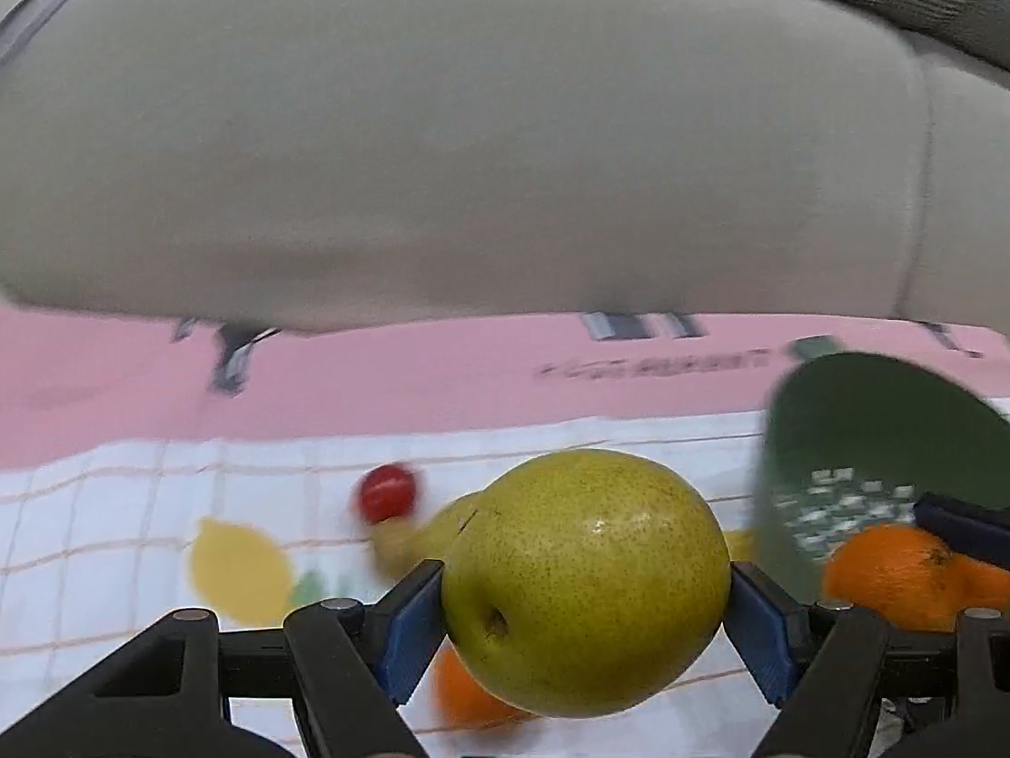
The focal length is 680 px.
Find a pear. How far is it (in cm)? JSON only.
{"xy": [587, 582], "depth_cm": 11.1}
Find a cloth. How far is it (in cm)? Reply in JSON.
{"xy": [62, 533], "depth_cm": 25.9}
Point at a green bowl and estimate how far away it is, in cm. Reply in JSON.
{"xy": [933, 443], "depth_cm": 36.2}
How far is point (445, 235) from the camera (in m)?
0.447
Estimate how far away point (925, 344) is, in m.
0.543
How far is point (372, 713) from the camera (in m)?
0.070
